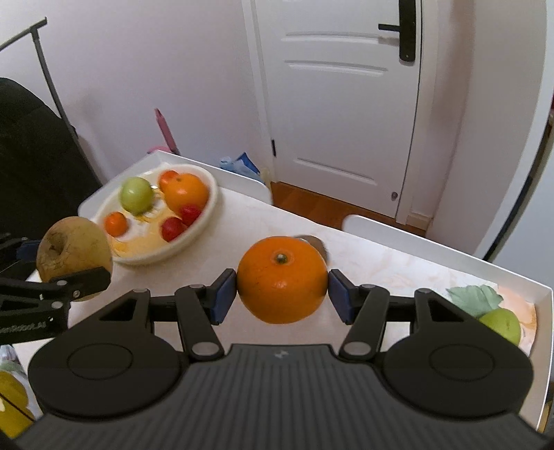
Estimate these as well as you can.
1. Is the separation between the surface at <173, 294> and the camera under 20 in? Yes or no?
Yes.
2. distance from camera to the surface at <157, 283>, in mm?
270
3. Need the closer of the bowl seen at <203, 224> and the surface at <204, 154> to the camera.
bowl seen at <203, 224>
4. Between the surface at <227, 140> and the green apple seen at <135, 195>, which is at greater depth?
surface at <227, 140>
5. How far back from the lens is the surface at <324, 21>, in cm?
82.8
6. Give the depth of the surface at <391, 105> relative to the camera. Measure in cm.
92.4
